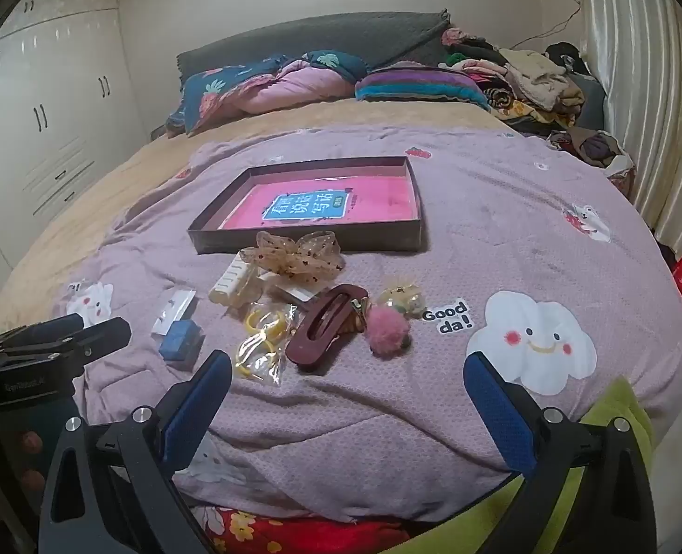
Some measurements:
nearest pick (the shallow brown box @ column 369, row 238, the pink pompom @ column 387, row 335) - the pink pompom
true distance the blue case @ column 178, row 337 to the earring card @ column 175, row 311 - 58 millimeters
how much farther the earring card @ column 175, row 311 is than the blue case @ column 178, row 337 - 44 millimeters
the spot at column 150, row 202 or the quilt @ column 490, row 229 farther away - the spot at column 150, row 202
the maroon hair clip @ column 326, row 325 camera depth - 243 millimeters
